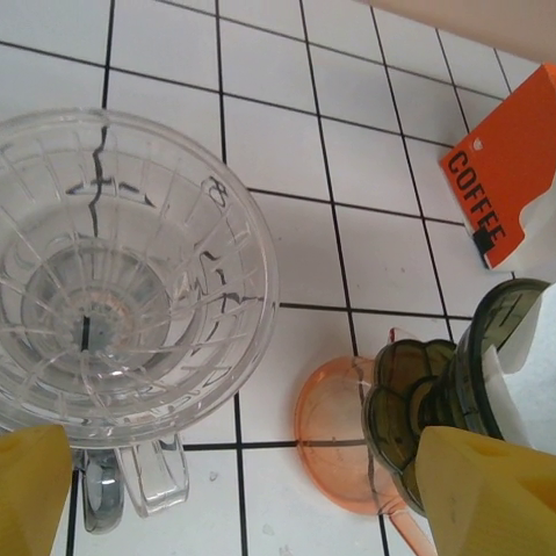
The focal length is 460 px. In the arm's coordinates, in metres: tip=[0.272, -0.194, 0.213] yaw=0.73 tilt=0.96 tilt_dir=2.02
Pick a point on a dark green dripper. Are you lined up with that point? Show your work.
Dark green dripper: at (445, 397)
Where the gripper would land if lowered straight down: (111, 481)
Gap right in the image ≈ 0.125 m
Gap up in the image ≈ 0.032 m
Image right, in the arm's axes = (cos(yaw), sin(yaw)) = (cos(0.73), sin(0.73)) = (0.745, 0.667)
Image up, in the arm's axes = (-sin(yaw), cos(yaw)) = (-0.667, 0.745)
Move = gap right * image right + gap up * image up = 0.125 * (0.745, 0.667) + 0.032 * (-0.667, 0.745) = (0.072, 0.107) m
New position = tip + move = (0.272, -0.194) + (0.072, 0.107) = (0.344, -0.087) m
Length of the move = sqrt(0.072^2 + 0.107^2) = 0.129 m
Lined up (within 0.02 m)? 0.129 >= 0.02, so no
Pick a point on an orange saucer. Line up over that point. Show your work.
Orange saucer: at (336, 432)
Where the gripper would land if lowered straight down: (111, 481)
Gap right in the image ≈ 0.149 m
Gap up in the image ≈ 0.033 m
Image right, in the arm's axes = (cos(yaw), sin(yaw)) = (cos(0.73), sin(0.73)) = (0.745, 0.667)
Image up, in the arm's axes = (-sin(yaw), cos(yaw)) = (-0.667, 0.745)
Move = gap right * image right + gap up * image up = 0.149 * (0.745, 0.667) + 0.033 * (-0.667, 0.745) = (0.089, 0.124) m
New position = tip + move = (0.272, -0.194) + (0.089, 0.124) = (0.361, -0.070) m
Length of the move = sqrt(0.089^2 + 0.124^2) = 0.153 m
Lined up already (within 0.02 m)? 0.153 >= 0.02, so no
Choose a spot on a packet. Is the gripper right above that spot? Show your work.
Packet: at (520, 163)
Where the gripper would land if lowered straight down: (111, 481)
Gap right in the image ≈ 0.304 m
Gap up in the image ≈ 0.253 m
Image right, in the arm's axes = (cos(yaw), sin(yaw)) = (cos(0.73), sin(0.73)) = (0.745, 0.667)
Image up, in the arm's axes = (-sin(yaw), cos(yaw)) = (-0.667, 0.745)
Move = gap right * image right + gap up * image up = 0.304 * (0.745, 0.667) + 0.253 * (-0.667, 0.745) = (0.058, 0.391) m
New position = tip + move = (0.272, -0.194) + (0.058, 0.391) = (0.330, 0.197) m
Length of the move = sqrt(0.058^2 + 0.391^2) = 0.395 m
Lined up (within 0.02 m)? 0.395 >= 0.02, so no
